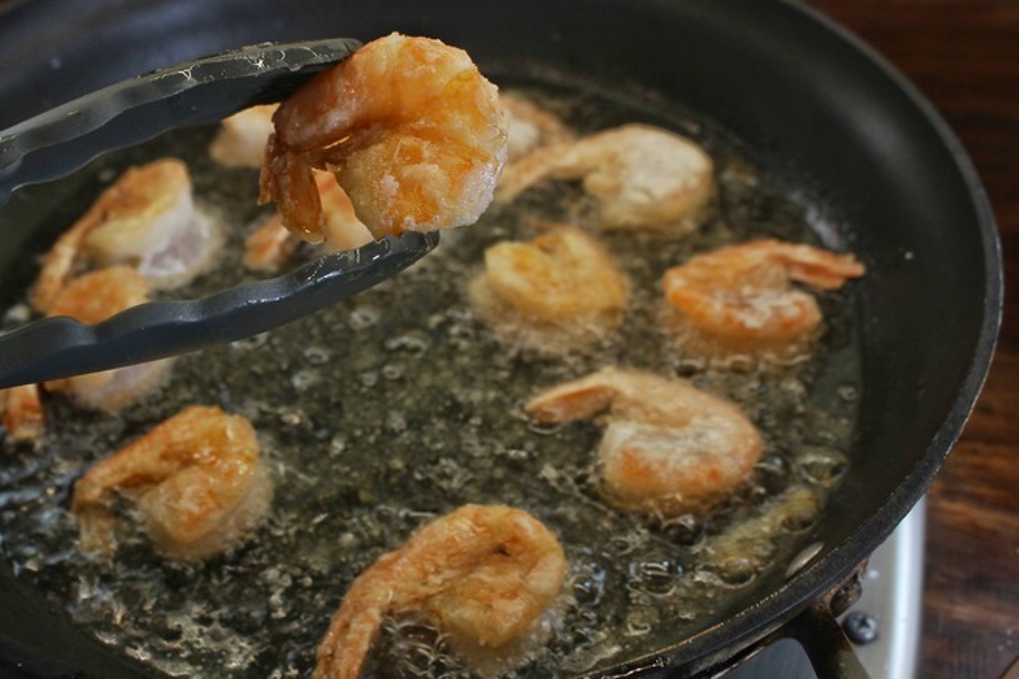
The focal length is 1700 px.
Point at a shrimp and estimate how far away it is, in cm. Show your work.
Position in the image: (390, 138)
Edges: (262, 166), (504, 117)
Size in pixels = sqrt((504 - 262)^2 + (166 - 117)^2) = 247 px
True size ≈ 5.2 cm
Distance from the camera = focal length * true size / size in pixels = 1700 * 5.2 / 247 = 35.8 cm
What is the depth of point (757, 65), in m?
0.51
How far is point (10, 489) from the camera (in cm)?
42.5
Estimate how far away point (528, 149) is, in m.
0.52
